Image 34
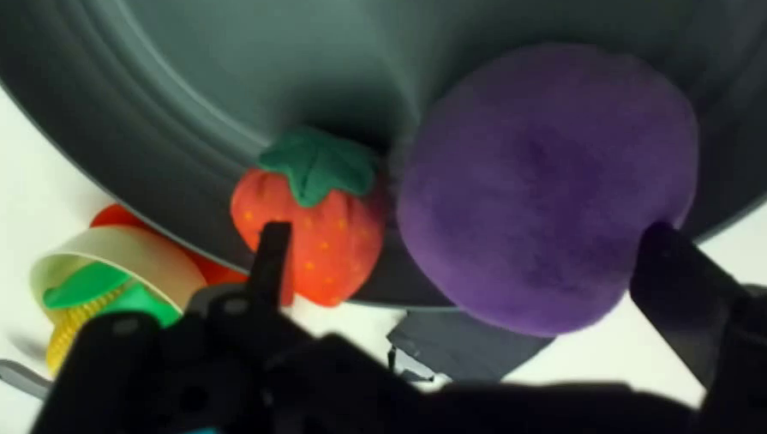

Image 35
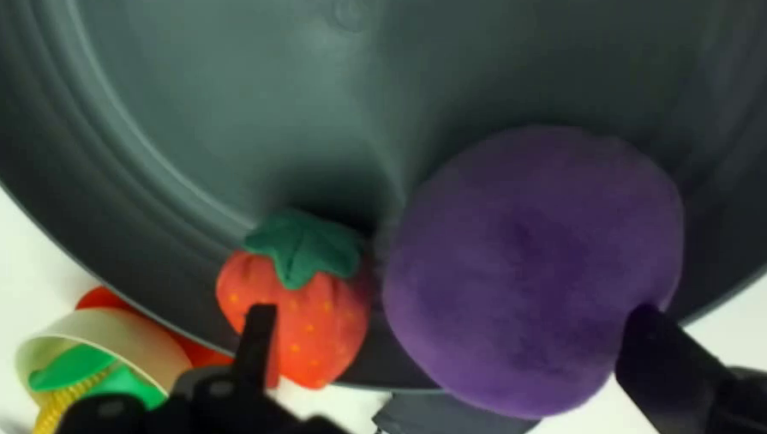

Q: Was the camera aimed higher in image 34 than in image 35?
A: no
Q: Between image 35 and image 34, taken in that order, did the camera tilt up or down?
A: down
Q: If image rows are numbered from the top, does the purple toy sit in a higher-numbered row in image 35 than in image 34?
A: yes
